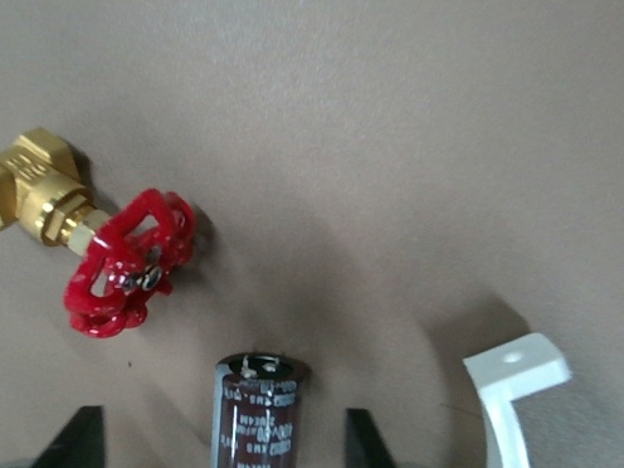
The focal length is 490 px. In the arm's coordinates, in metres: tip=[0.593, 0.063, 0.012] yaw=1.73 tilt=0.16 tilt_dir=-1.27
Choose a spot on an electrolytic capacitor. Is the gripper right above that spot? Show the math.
Electrolytic capacitor: at (253, 430)
Going straight down, the gripper lands at: (223, 441)
Offset right in the picture ≈ 0.012 m
Offset up in the picture ≈ 0.009 m
Picture right, in the arm's axes = (cos(yaw), sin(yaw)) = (cos(1.73), sin(1.73)) = (-0.159, 0.987)
Picture up, in the arm's axes = (-sin(yaw), cos(yaw)) = (-0.987, -0.159)
Move = offset right * picture right + offset up * picture up = 0.012 * (-0.159, 0.987) + 0.009 * (-0.987, -0.159) = (-0.011, 0.010) m
New position = tip + move = (0.593, 0.063) + (-0.011, 0.010) = (0.582, 0.073) m
Distance to move = sqrt((-0.011)^2 + 0.010^2) = 0.015 m
Lined up (within 0.02 m)? 0.015 < 0.02, so yes
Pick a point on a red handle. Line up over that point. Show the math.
Red handle: at (84, 297)
Going straight down, the gripper lands at: (223, 441)
Offset right in the picture ≈ -0.031 m
Offset up in the picture ≈ 0.056 m
Picture right, in the arm's axes = (cos(yaw), sin(yaw)) = (cos(1.73), sin(1.73)) = (-0.159, 0.987)
Picture up, in the arm's axes = (-sin(yaw), cos(yaw)) = (-0.987, -0.159)
Move = offset right * picture right + offset up * picture up = -0.031 * (-0.159, 0.987) + 0.056 * (-0.987, -0.159) = (-0.050, -0.040) m
New position = tip + move = (0.593, 0.063) + (-0.050, -0.040) = (0.543, 0.023) m
Distance to move = sqrt((-0.050)^2 + (-0.040)^2) = 0.064 m
Lined up to begin with (within 0.02 m)? 0.064 >= 0.02, so no
